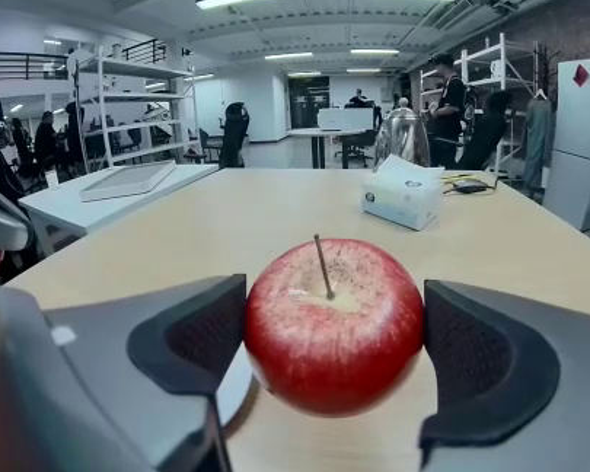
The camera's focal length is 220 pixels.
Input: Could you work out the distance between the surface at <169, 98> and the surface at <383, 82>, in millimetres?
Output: roughly 4211 millimetres
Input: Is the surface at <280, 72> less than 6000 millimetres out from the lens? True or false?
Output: true
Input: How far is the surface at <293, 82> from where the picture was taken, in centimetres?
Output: roughly 405.6 centimetres
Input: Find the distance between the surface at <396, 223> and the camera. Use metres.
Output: roughly 0.377 metres
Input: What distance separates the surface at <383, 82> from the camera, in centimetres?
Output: roughly 365.0 centimetres
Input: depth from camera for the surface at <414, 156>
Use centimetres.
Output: roughly 41.6 centimetres
